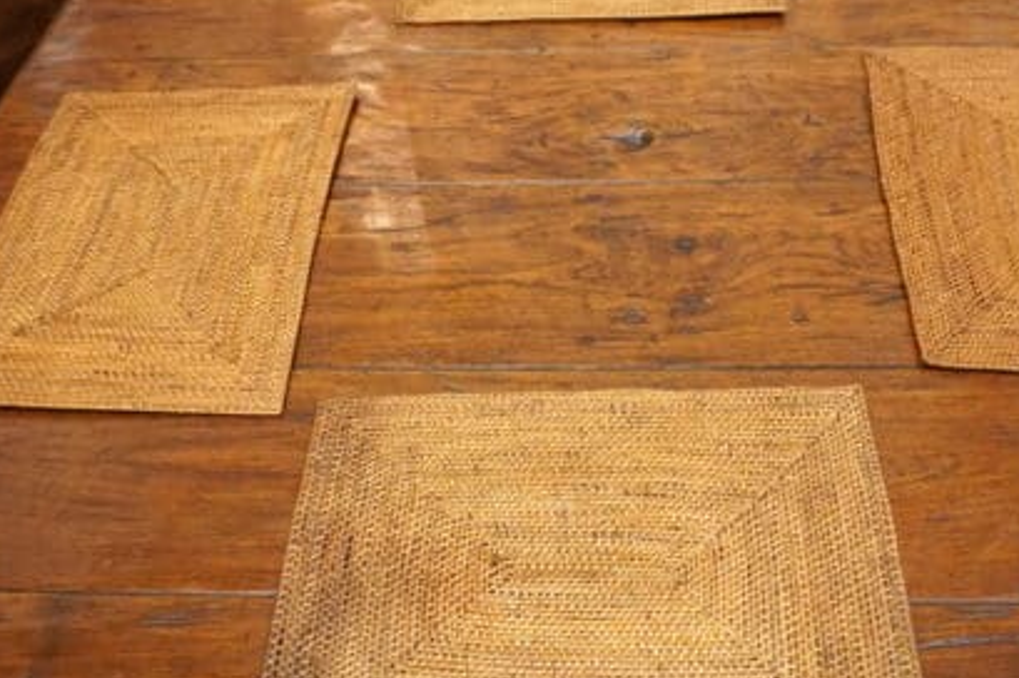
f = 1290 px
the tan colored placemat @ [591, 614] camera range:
34.6 inches
